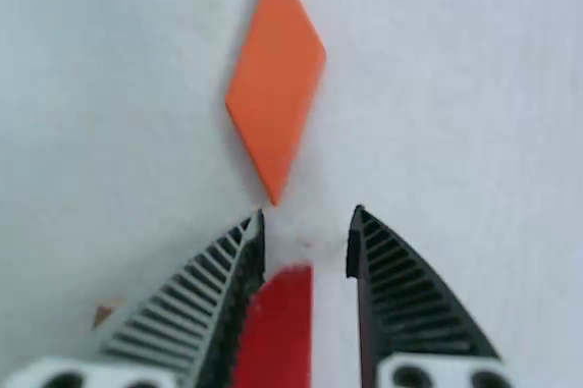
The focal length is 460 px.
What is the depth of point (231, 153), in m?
0.15
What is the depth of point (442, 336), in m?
0.09
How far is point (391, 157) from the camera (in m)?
0.15
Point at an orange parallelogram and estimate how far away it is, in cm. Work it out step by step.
Position in the image: (275, 77)
Opposite edges: (234, 68), (315, 95)
Size in pixels = sqrt((315 - 234)^2 + (95 - 68)^2) = 85 px
Physical size: about 2.8 cm
Distance from the camera = focal length * physical size / size in pixels = 460 * 2.8 / 85 = 15.2 cm
